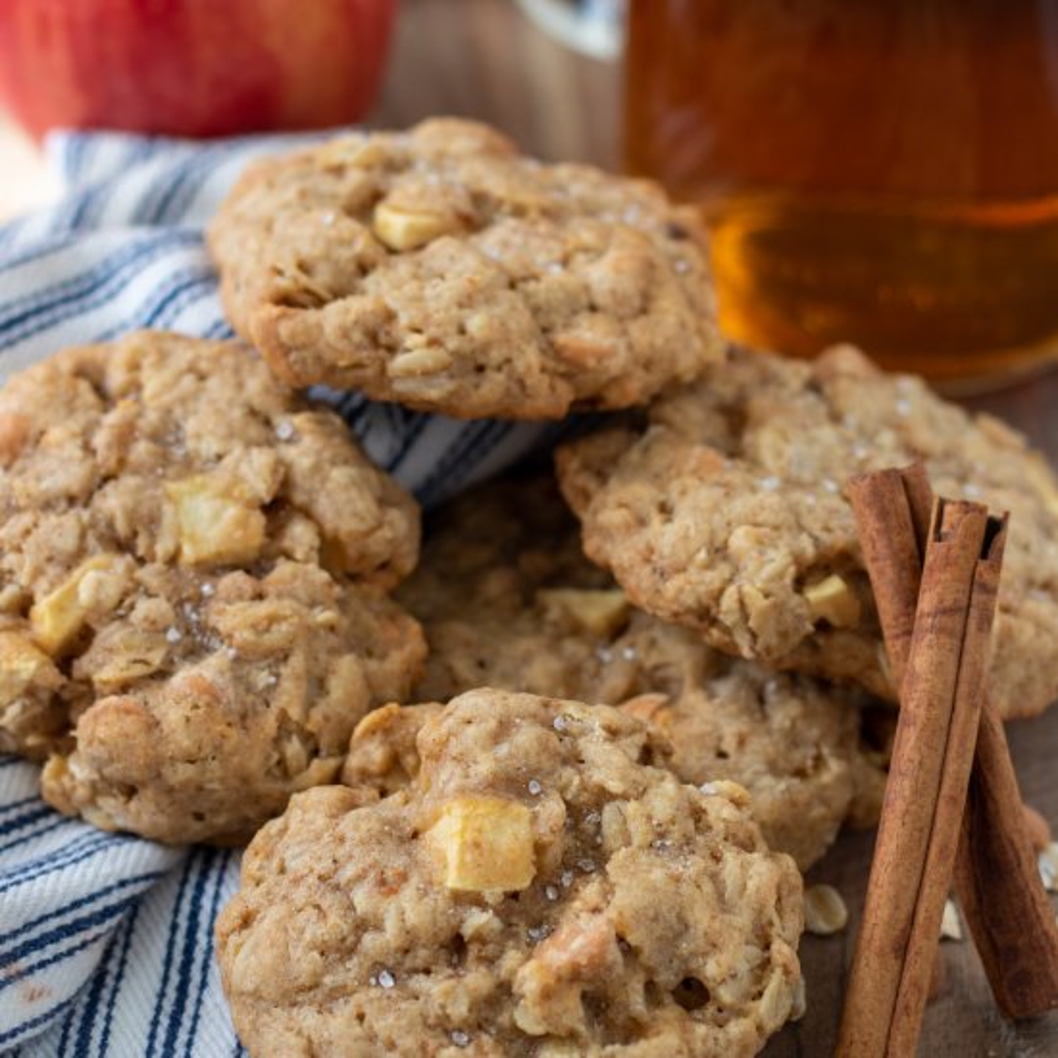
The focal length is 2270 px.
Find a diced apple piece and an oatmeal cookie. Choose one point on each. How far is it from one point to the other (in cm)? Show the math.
Diced apple piece: at (485, 845), depth ~ 27.5 cm
Oatmeal cookie: at (464, 274), depth ~ 31.5 cm
Gap in the image plane ~ 7.4 cm
Depth gap = 31.5 - 27.5 = 4.0 cm
Straight-line distance = sqrt(gap in the image plane**2 + depth gap**2) = sqrt(7.4**2 + 4.0**2) = 8.4 cm
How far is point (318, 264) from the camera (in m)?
0.317
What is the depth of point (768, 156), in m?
0.420
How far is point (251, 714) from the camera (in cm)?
30.0
